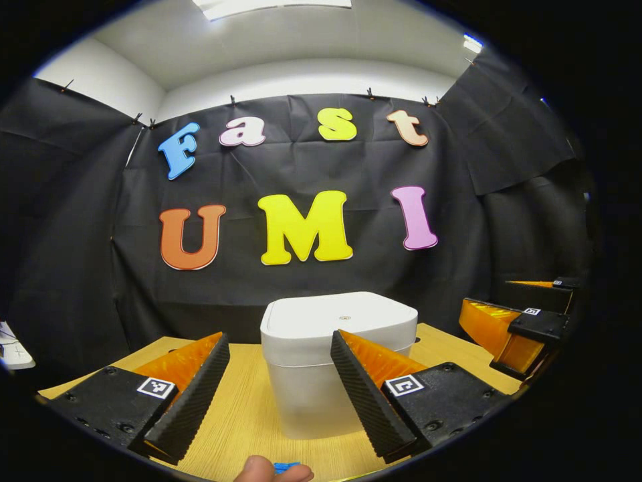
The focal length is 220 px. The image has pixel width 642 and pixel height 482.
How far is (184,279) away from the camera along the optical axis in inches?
26.34

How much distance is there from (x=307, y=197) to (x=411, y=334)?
694mm

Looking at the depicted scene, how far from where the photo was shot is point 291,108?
0.874m

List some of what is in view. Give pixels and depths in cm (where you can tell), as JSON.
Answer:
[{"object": "garbage bin", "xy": [306, 382], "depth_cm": 18.4}, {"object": "bench", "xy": [246, 415]}]

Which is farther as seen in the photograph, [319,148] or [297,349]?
[319,148]

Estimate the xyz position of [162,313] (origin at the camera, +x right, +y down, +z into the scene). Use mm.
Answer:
(-608, 330, 624)

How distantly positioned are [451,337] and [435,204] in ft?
1.935

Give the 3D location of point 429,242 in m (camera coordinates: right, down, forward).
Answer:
(0.446, 0.005, 0.793)

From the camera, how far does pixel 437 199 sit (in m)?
0.813

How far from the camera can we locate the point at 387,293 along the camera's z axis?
0.784 meters

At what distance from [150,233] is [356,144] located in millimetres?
1019

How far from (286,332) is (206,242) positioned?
2.194 ft

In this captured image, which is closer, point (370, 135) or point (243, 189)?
point (243, 189)

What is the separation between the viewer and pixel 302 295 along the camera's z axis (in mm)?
740

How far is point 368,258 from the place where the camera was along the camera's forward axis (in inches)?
31.26

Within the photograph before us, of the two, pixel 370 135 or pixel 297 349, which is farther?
pixel 370 135

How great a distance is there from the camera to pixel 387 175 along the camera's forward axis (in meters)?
0.861

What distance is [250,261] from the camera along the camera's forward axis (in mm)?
733
